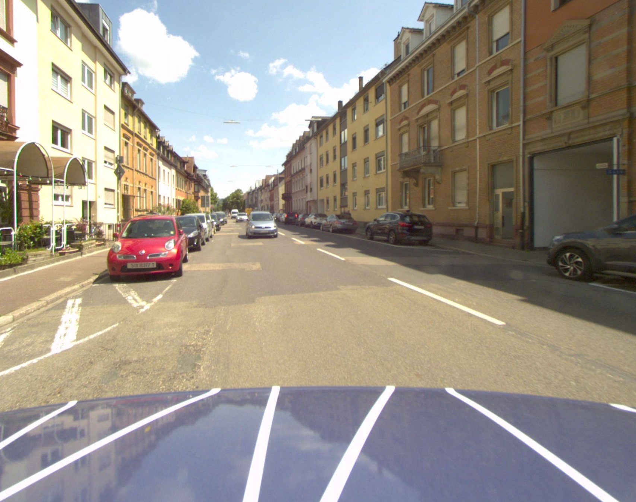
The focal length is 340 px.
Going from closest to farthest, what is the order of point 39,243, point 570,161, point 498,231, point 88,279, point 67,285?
1. point 67,285
2. point 88,279
3. point 39,243
4. point 570,161
5. point 498,231

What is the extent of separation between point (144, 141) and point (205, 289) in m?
26.7

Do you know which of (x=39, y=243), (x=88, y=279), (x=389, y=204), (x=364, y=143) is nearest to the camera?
(x=88, y=279)

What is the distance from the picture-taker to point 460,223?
18080 mm

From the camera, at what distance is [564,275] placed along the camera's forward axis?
27.6 feet

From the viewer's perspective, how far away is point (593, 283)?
8759 mm

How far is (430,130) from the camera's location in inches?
786

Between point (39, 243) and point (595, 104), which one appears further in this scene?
point (595, 104)

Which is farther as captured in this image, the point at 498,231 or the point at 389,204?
the point at 389,204

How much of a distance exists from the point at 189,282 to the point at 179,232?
203 cm

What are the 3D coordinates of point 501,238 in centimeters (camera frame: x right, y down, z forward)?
(779, -63, 1581)

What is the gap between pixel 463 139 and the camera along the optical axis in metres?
17.6

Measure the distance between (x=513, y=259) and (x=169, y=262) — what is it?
1152 centimetres

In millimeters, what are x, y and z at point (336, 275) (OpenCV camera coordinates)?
(393, 581, 8603)

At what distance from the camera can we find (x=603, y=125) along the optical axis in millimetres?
11142

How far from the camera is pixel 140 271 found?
709 centimetres

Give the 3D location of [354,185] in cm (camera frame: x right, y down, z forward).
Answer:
(327, -628, 3219)

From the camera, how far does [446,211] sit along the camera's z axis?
19.1 meters

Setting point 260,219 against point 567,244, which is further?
point 260,219

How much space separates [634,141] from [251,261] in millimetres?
11725

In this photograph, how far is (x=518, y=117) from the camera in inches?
553

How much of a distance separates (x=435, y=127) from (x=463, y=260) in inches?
417

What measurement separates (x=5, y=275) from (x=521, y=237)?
55.6ft
